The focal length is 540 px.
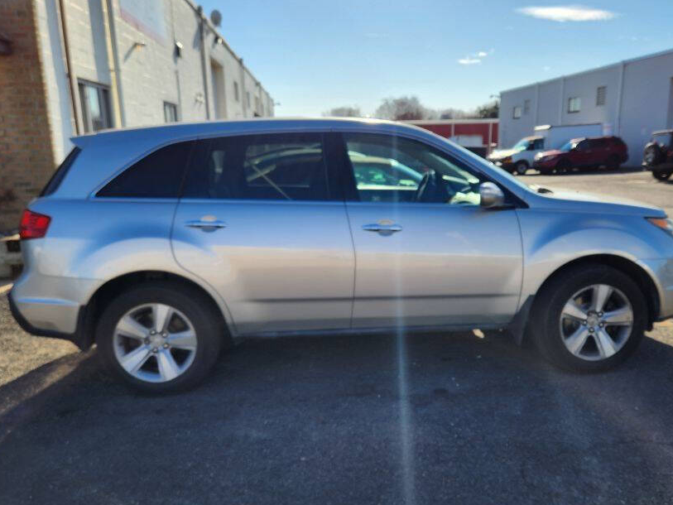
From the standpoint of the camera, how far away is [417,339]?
451cm

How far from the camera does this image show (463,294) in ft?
11.9

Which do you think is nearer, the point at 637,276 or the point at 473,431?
the point at 473,431

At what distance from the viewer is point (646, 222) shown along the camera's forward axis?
372cm

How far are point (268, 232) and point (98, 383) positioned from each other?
1.70m

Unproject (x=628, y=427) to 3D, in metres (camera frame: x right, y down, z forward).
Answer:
(1.71, 1.02, 3.05)

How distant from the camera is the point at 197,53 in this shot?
1750 centimetres

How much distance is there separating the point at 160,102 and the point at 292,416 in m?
11.4

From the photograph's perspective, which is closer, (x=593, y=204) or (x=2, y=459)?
(x=2, y=459)

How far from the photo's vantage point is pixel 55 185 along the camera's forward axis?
11.8 ft

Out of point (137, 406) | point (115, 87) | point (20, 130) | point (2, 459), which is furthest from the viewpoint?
point (115, 87)

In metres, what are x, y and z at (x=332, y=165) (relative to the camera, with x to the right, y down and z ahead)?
(-0.02, -0.59, 3.66)

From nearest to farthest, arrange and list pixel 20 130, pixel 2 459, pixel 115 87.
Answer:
pixel 2 459
pixel 20 130
pixel 115 87

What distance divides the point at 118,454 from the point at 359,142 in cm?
243

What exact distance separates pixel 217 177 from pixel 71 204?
0.91 m

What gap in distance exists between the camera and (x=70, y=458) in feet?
9.80

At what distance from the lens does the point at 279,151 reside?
3671mm

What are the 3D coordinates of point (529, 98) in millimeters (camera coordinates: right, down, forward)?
(14503, -11596, 39786)

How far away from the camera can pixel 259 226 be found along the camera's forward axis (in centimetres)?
346

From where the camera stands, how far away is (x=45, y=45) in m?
7.92

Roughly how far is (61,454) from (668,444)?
3334mm

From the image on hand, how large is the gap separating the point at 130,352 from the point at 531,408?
2.63 metres

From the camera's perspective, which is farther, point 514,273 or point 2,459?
point 514,273
